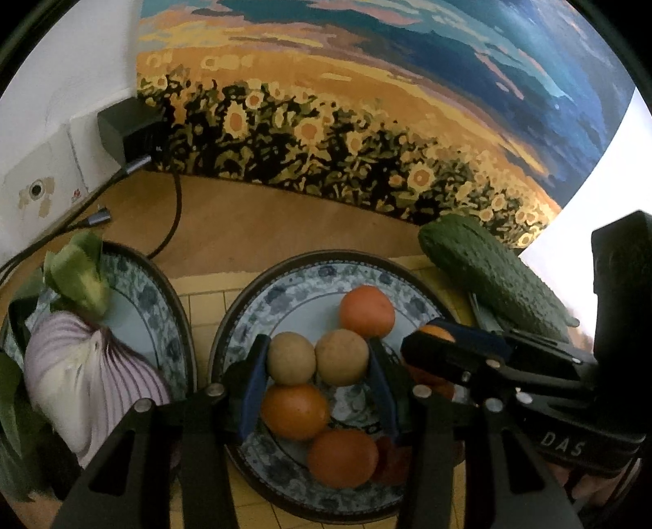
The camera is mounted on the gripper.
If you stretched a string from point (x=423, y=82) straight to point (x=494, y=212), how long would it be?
About 17.3cm
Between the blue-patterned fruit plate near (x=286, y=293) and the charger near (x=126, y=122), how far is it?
About 17.9cm
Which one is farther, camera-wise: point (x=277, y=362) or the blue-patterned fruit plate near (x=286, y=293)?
The blue-patterned fruit plate near (x=286, y=293)
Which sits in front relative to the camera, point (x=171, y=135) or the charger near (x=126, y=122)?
The charger near (x=126, y=122)
